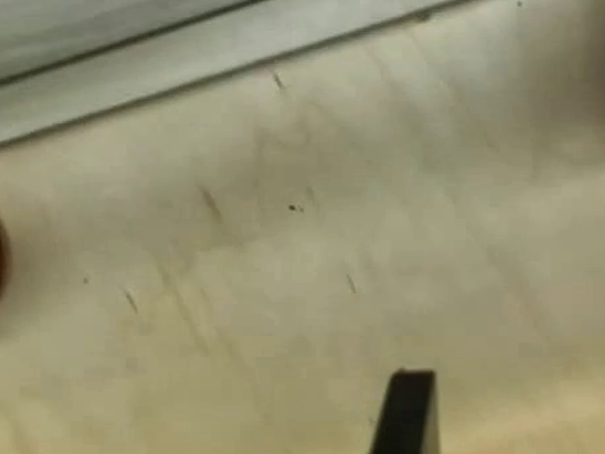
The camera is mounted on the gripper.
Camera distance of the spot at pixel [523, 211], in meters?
The spot at pixel [523, 211] sits about 0.312 m away.
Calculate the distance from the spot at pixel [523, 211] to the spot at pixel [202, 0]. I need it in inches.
~5.8 in
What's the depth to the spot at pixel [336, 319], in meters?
About 0.336 m from the camera.
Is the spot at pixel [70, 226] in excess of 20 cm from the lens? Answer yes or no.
yes
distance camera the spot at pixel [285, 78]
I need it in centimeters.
Maybe 31.4 cm.
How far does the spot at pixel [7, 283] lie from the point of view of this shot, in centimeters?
35.4 cm from the camera.
